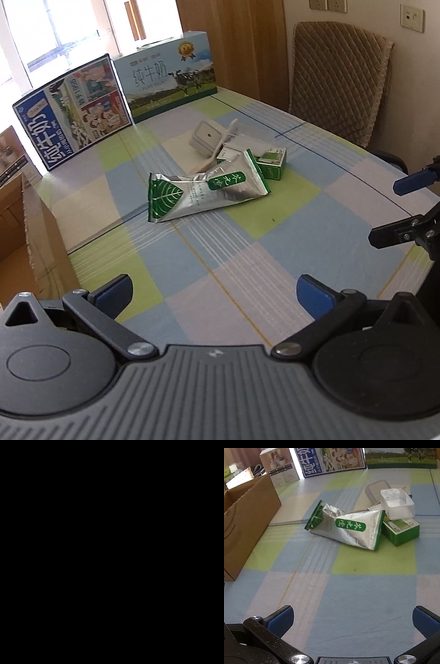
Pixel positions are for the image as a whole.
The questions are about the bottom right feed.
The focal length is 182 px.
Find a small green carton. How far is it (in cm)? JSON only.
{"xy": [400, 531], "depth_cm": 31.8}
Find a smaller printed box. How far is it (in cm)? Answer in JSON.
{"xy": [280, 465], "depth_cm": 65.6}
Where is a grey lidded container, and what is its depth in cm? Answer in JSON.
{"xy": [375, 488], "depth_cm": 41.6}
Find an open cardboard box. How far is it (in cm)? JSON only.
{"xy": [231, 522], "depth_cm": 35.2}
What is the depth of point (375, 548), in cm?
33.4
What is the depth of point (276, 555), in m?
0.394
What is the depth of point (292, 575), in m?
0.339
